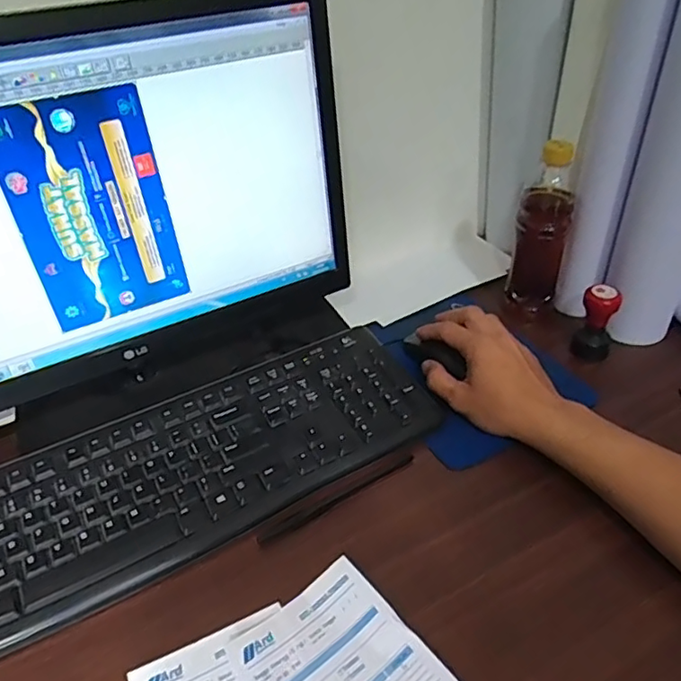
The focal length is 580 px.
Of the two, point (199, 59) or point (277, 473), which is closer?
point (199, 59)

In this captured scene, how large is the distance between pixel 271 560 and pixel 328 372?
189mm

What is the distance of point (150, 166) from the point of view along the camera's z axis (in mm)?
442

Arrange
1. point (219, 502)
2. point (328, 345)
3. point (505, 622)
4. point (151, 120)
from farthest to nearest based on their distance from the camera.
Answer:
point (151, 120), point (328, 345), point (219, 502), point (505, 622)

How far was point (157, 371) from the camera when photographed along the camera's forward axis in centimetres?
59.5

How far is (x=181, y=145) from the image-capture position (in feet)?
2.216

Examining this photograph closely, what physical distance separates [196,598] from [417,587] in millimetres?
158

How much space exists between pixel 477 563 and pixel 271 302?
34.0cm

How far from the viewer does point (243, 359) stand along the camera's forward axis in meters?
0.626

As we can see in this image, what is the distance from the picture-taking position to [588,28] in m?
0.547

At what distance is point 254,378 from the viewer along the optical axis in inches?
21.75

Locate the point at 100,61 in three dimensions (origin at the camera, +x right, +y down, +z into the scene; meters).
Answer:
(-0.164, -0.190, 0.395)

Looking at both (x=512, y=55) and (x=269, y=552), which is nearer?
(x=269, y=552)

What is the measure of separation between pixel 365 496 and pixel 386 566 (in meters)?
0.059

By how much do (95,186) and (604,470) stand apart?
0.436 metres

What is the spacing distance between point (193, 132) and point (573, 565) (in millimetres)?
589

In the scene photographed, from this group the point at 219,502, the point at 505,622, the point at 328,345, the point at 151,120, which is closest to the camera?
the point at 505,622

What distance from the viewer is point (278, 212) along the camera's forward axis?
0.687 m

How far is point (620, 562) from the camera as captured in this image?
43.0cm

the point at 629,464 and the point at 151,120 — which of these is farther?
the point at 151,120

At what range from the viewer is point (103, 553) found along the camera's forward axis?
1.408 feet

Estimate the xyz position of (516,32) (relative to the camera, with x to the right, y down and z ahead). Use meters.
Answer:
(0.183, -0.321, 0.605)

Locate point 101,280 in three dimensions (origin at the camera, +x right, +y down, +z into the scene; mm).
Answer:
(-192, -48, 467)
